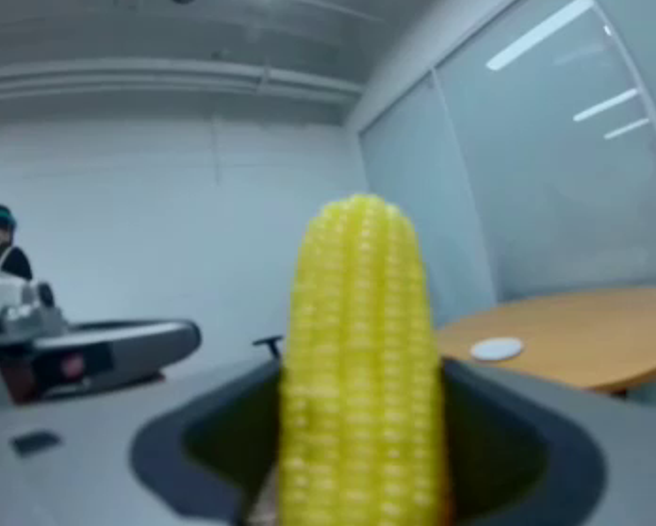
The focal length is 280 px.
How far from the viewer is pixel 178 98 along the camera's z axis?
2.21 metres

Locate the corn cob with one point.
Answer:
(360, 447)

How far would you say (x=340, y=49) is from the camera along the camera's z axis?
254.5 cm

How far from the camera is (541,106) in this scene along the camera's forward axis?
3.479 ft

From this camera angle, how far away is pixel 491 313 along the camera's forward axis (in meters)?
1.24

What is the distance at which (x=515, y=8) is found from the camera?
38.49 inches

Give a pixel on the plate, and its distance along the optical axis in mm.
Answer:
(496, 349), 729 mm

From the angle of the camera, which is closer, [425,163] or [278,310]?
[425,163]

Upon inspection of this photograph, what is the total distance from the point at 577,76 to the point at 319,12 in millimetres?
2328

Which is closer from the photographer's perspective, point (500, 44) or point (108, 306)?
point (500, 44)

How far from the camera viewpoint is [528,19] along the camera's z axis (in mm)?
944

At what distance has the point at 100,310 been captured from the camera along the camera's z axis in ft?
6.15

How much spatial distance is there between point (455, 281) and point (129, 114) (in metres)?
3.00

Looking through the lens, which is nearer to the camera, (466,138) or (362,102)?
(466,138)

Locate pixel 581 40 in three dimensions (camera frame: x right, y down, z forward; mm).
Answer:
(1168, -1011, 765)

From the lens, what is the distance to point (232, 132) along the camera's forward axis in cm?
236.4

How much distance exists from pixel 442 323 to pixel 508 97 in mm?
1617

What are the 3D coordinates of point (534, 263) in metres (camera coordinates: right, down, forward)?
(1.112, 0.026, 1.312)

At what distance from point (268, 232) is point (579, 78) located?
7.706 ft
